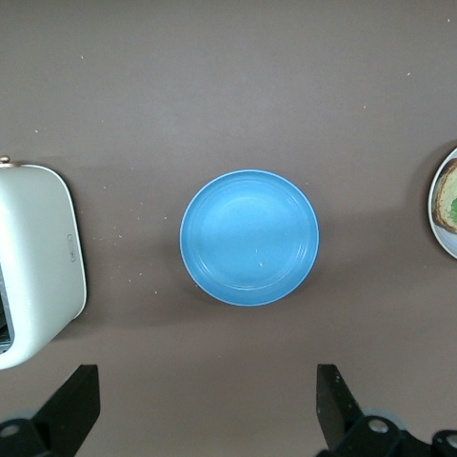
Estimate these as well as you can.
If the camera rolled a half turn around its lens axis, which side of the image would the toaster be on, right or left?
right
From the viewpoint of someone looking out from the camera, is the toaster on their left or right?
left
